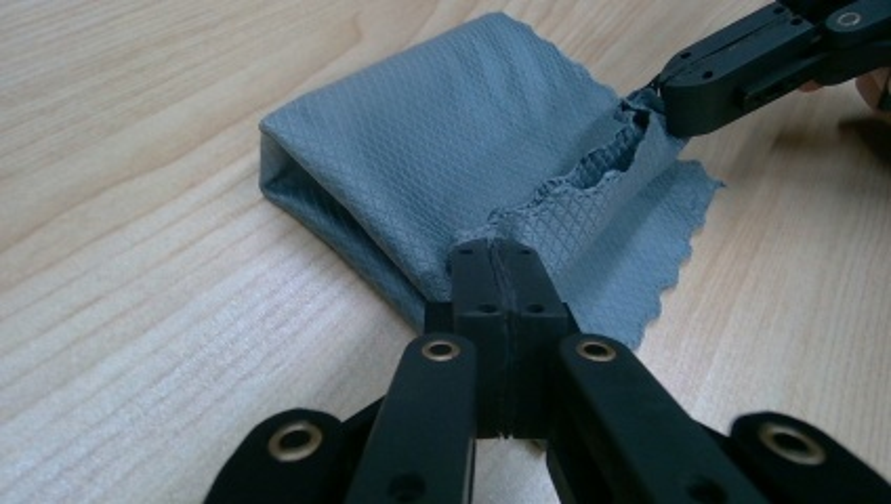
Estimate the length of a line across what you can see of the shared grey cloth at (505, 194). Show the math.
Physical size ~ 11.5 cm
Edge pixels: (314, 92), (674, 284)
Size in pixels = sqrt((674 - 314)**2 + (284 - 92)**2) = 408 px
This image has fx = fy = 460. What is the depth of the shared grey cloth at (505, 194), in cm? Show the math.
Depth = focal length * physical size / size in pixels = 460 * 11.5 / 408 = 13.0 cm
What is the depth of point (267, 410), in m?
0.103
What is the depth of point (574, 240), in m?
0.118
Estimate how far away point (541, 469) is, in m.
0.106
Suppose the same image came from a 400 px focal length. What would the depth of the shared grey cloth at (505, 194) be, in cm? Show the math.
Depth = focal length * physical size / size in pixels = 400 * 11.5 / 408 = 11.3 cm
